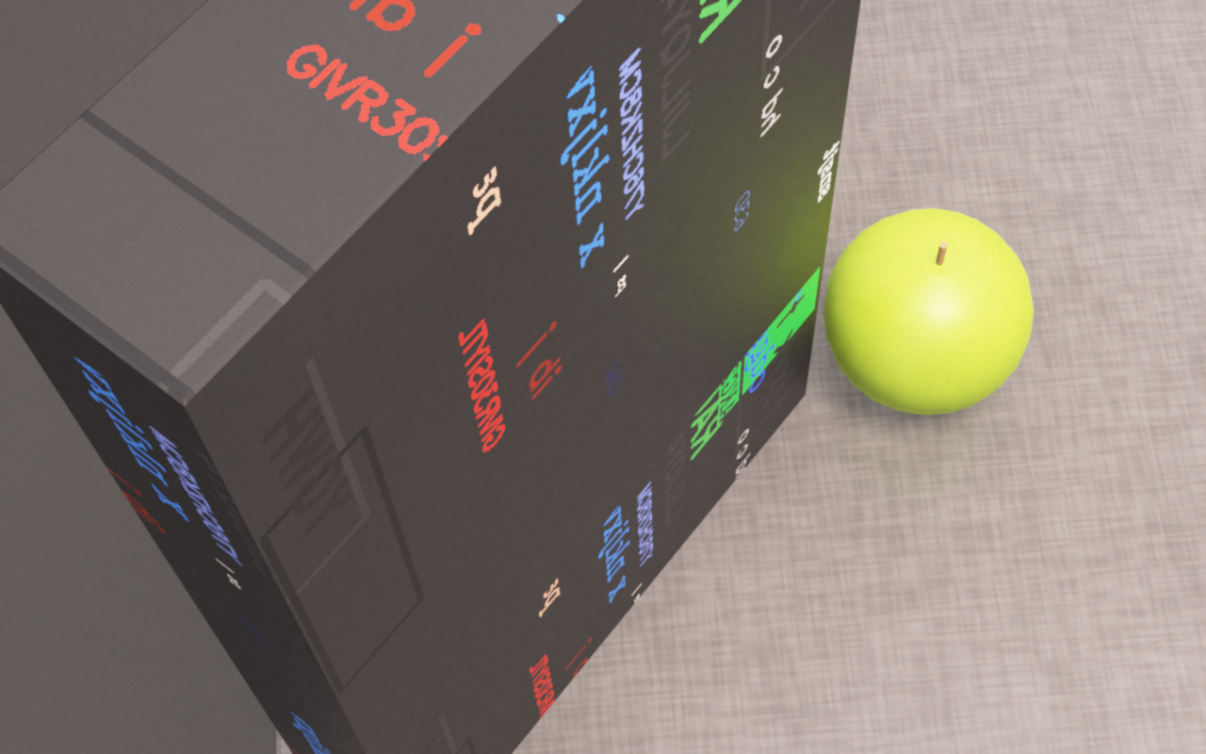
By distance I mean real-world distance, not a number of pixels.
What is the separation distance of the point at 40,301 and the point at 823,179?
25.0cm

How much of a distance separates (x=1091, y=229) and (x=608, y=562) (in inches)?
8.96

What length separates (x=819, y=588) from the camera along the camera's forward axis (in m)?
0.58

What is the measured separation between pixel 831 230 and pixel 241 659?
275mm

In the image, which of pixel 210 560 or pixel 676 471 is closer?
pixel 210 560

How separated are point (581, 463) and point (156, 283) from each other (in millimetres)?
182

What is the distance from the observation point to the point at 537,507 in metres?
0.44

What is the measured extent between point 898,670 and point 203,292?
1.098ft

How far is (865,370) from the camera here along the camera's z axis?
1.875 ft

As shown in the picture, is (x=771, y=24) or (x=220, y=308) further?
(x=771, y=24)

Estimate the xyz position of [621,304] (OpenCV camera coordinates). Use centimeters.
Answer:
(0.4, -1.6, 41.0)

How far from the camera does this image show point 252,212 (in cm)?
29.1

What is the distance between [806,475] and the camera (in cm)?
59.5

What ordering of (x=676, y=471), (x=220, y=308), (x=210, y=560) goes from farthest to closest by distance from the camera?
1. (x=676, y=471)
2. (x=210, y=560)
3. (x=220, y=308)

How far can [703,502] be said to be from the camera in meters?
0.58

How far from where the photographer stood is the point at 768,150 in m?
0.43

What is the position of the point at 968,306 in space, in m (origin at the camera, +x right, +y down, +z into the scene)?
(0.111, -0.021, 0.556)

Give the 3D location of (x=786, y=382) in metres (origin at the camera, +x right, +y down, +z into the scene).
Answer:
(0.058, 0.002, 0.576)

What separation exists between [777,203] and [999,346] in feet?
0.42

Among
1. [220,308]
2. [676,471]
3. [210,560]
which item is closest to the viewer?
[220,308]

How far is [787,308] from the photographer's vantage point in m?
0.53

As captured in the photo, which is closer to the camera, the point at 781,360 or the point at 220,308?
the point at 220,308

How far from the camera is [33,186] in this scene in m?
0.29
